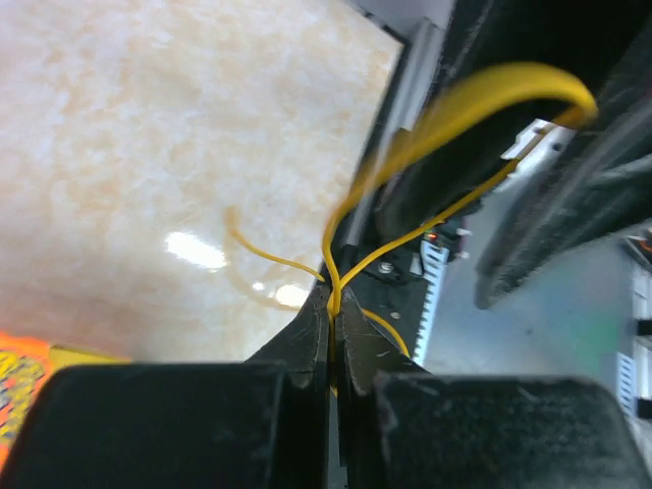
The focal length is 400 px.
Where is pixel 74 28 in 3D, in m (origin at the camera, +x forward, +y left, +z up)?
(0.360, 0.235, 0.199)

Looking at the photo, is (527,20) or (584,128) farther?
(527,20)

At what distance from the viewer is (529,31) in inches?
4.23

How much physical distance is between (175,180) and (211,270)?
0.09m

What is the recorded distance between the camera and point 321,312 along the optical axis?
0.11 m

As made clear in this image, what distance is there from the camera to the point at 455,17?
10.5 centimetres

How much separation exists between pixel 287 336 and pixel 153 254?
287mm

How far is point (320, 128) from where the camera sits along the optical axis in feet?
1.50

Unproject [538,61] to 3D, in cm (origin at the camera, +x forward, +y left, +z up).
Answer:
(11.7, -6.1, 5.4)

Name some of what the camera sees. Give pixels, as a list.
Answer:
- thin yellow cable [479,98]

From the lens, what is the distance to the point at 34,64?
1.106 ft

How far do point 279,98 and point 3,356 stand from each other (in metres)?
0.34

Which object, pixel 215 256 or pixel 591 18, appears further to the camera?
pixel 215 256

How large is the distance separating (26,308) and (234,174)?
0.20 m

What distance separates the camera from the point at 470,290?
1.619 ft

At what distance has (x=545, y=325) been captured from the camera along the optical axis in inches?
21.03

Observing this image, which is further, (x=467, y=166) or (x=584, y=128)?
(x=467, y=166)

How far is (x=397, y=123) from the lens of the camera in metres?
0.51
